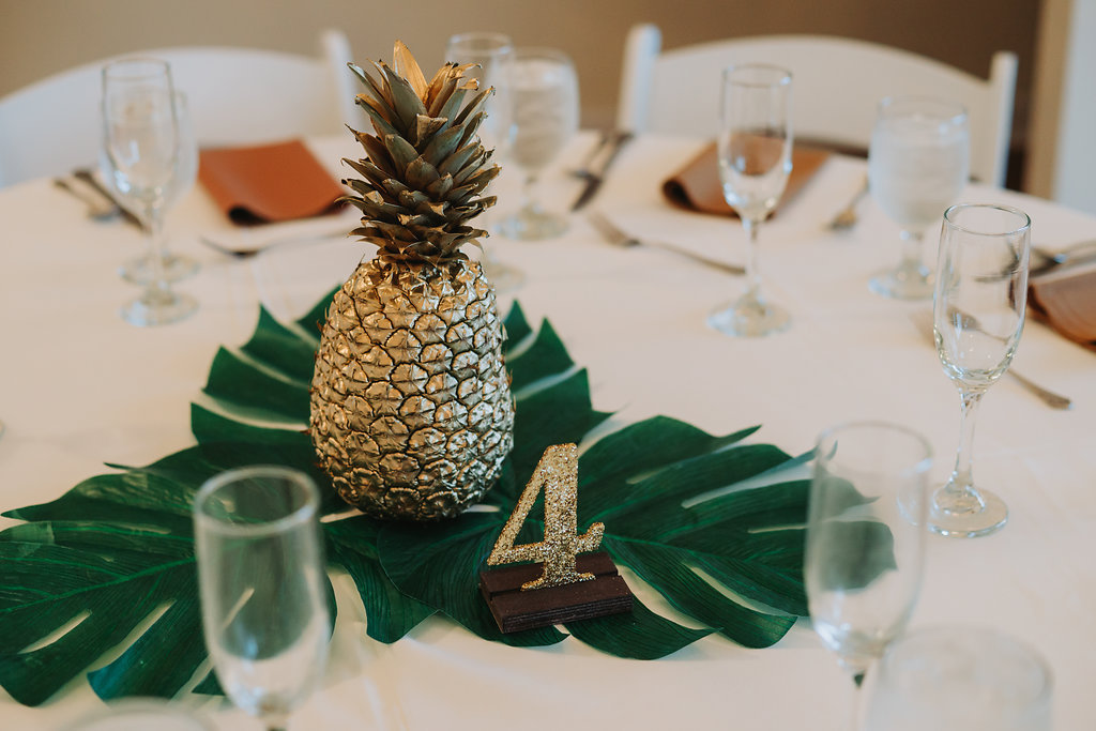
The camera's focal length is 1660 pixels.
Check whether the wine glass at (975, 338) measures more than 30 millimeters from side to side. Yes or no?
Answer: yes
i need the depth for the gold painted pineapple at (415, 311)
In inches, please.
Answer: about 38.4 inches
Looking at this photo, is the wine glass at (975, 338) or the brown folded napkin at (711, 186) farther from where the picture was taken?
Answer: the brown folded napkin
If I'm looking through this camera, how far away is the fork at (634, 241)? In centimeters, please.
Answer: about 144.5 centimeters
